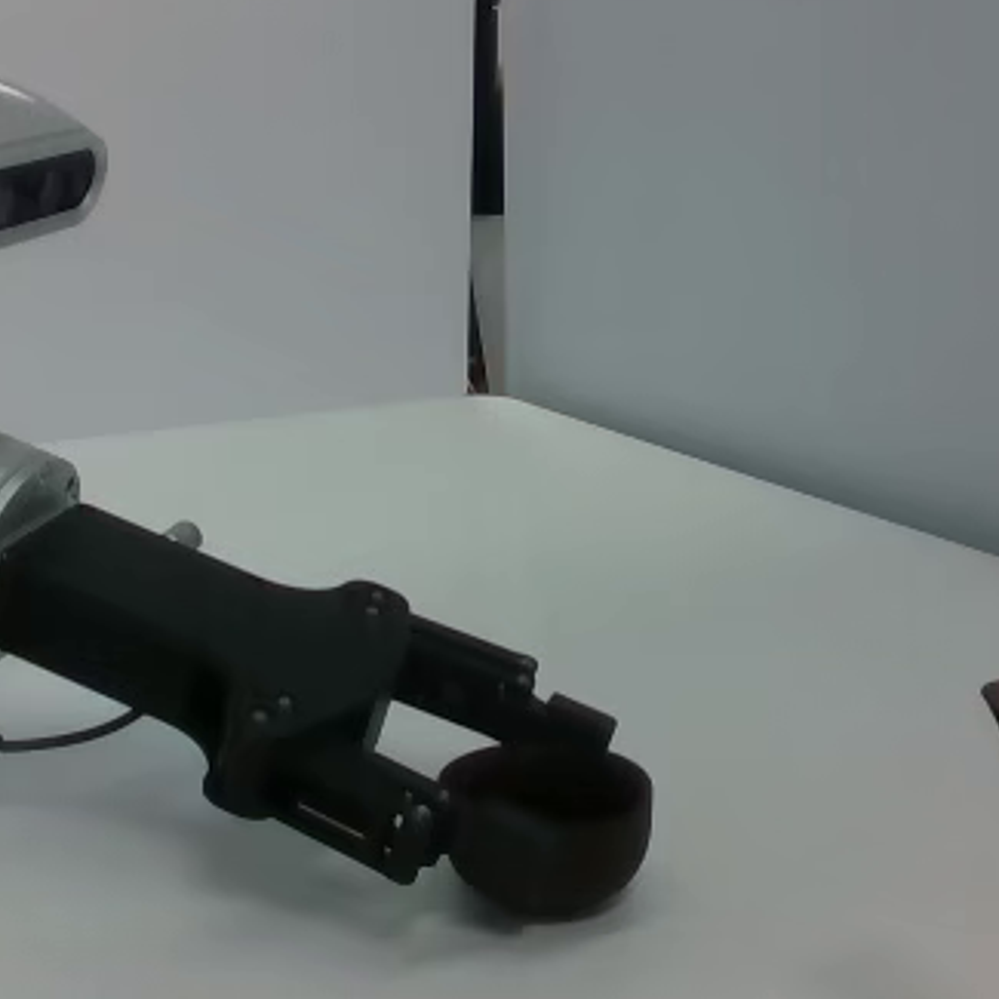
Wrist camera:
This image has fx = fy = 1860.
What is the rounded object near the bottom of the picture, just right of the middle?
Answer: A dark brown bowl
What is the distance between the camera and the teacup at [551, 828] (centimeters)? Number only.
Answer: 42.4
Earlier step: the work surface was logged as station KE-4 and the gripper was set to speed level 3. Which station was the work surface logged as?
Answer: Station KE-4
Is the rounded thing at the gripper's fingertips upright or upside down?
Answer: Upright
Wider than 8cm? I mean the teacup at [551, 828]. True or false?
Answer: False
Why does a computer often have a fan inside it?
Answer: The fan moves air over hot parts such as the processor to keep them from overheating.
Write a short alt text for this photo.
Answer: A black robot gripper reaches across a white table to a dark, rounded bowl.
